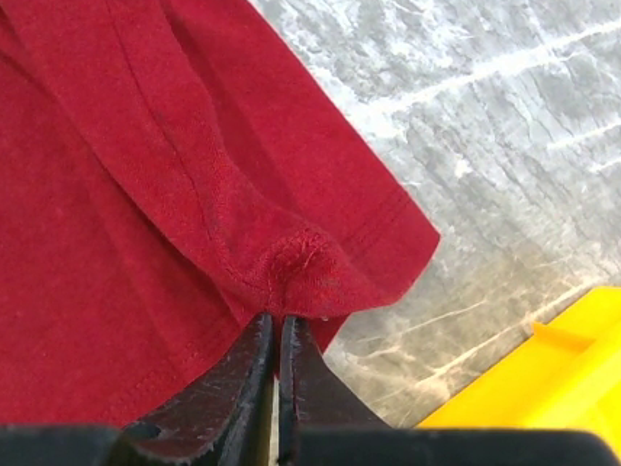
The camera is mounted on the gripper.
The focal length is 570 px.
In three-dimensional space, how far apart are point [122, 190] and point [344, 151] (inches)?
3.2 inches

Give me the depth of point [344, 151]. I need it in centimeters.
21.7 centimeters

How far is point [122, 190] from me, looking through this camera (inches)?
7.6 inches

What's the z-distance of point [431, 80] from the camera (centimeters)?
24.5 centimeters

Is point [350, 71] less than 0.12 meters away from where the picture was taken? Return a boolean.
False

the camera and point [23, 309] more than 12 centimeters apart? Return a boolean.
True

